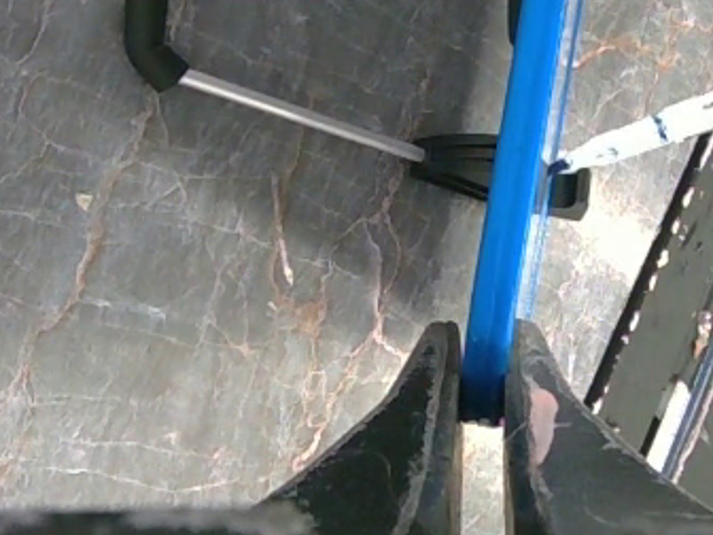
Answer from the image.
Find the distance between pixel 684,364 and the camera. Answer: Around 0.412 m.
Guess how far pixel 259,245 is from the lens. Answer: Around 0.279 m.
distance camera pixel 310,56 Answer: Around 0.283 m.
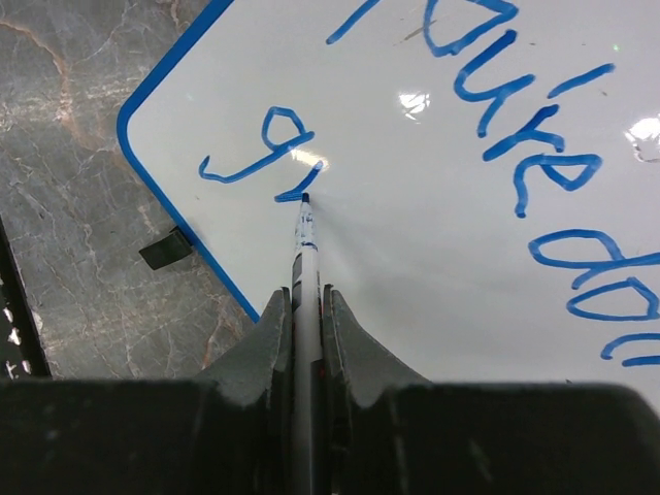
Find the distance between pixel 254,169 and the camera. Answer: Around 0.188 m.
Guess how far pixel 576,66 is from the lens. Answer: Around 0.133 m.
distance camera pixel 395,278 Answer: Around 0.191 m.
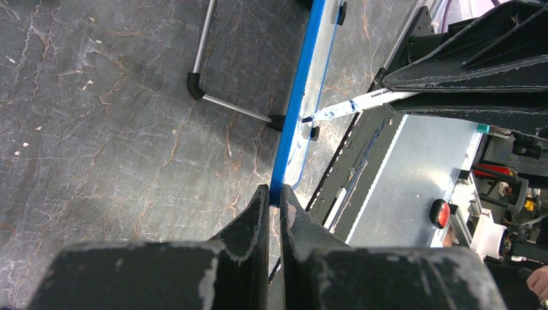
Find the distance between pixel 25,285 and the camera. Answer: Around 0.203 m.
Guess how far pixel 179,114 is from the lens. Answer: Around 0.259 m.
distance camera pixel 178,55 Answer: Around 0.250 m.
